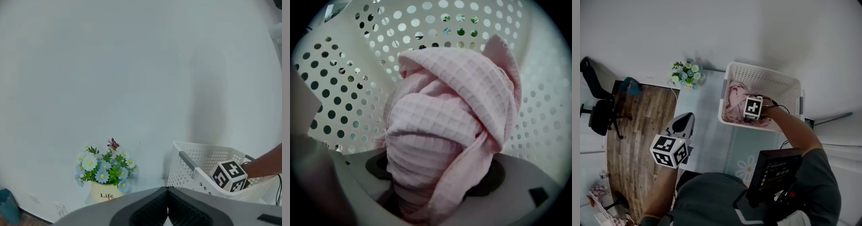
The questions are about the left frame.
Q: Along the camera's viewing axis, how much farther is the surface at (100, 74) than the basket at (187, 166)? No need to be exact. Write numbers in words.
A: seven inches
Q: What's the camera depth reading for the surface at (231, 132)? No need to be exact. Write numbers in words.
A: sixteen inches
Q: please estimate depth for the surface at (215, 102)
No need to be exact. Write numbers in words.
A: sixteen inches
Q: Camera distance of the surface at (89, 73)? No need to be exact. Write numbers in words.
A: fifteen inches
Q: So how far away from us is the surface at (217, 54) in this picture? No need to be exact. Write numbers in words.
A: fifteen inches
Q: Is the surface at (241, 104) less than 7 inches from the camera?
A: no
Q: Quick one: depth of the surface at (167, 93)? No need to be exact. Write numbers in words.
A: sixteen inches
